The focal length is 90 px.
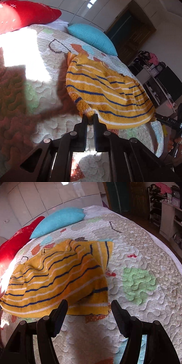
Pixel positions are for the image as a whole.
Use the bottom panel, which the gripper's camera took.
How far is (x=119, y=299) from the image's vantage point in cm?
15.6

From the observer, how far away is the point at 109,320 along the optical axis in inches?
5.35

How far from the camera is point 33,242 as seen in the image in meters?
0.528

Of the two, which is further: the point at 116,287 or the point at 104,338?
the point at 116,287

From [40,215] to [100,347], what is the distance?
7.886ft

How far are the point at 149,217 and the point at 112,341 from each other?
248.2cm

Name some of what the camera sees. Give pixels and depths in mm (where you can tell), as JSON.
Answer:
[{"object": "long red pillow", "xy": [3, 254]}, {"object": "bed", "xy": [154, 271], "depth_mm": 172}, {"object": "turquoise cushion", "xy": [58, 220], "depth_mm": 479}]

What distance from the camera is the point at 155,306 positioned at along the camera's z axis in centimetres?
12.5

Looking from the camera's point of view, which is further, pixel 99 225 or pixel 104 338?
pixel 99 225

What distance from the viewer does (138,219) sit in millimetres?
1656

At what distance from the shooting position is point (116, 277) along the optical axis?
0.189 m

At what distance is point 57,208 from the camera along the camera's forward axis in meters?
1.475

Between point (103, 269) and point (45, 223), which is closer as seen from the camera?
point (103, 269)

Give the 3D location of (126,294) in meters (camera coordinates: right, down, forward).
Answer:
(0.071, 0.042, 0.159)

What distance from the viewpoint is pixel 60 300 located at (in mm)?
160

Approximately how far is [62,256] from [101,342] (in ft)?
0.693

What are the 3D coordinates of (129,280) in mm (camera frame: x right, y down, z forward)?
(85, 15, 176)

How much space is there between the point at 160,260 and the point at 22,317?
0.442 metres
